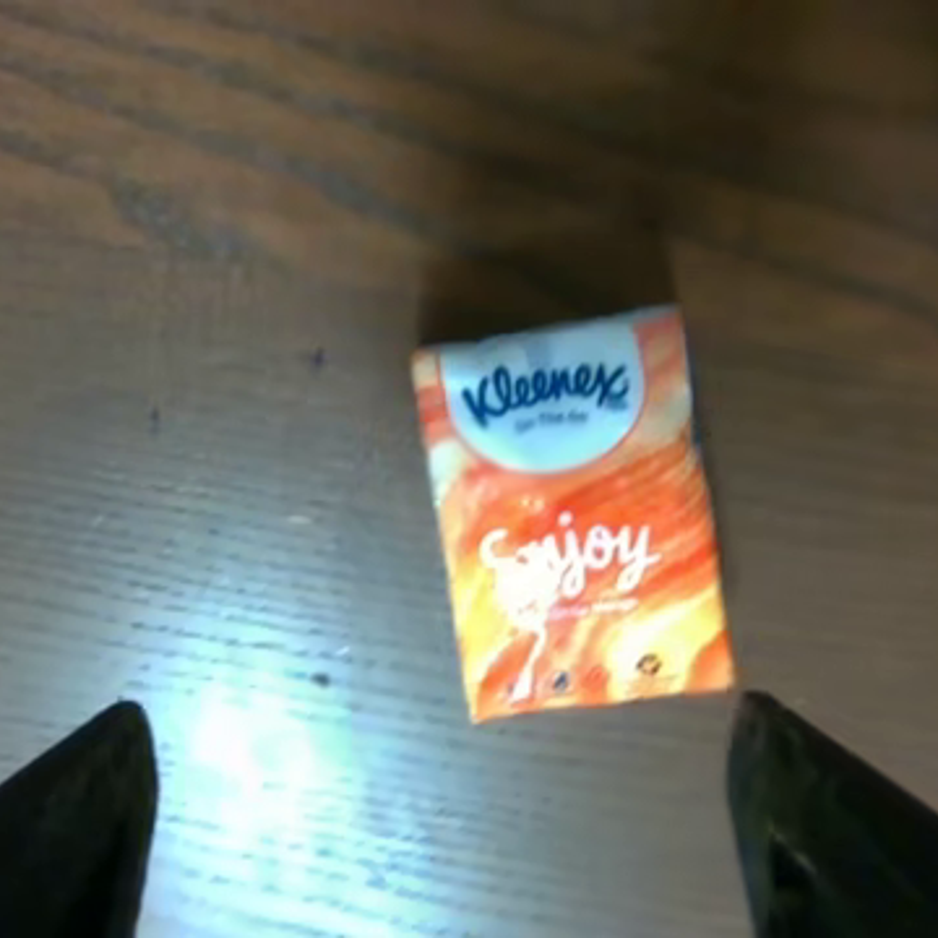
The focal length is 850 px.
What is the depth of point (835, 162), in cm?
17.6
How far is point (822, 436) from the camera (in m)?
0.18
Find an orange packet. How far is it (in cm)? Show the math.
Location: (553, 405)
Endpoints: (544, 329), (606, 704)
Size in pixels = sqrt((606 - 544)**2 + (704 - 329)**2) = 380 px
Real size ~ 7.2 cm
Distance from the camera = focal length * real size / size in pixels = 850 * 7.2 / 380 = 16.1 cm
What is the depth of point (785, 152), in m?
0.18
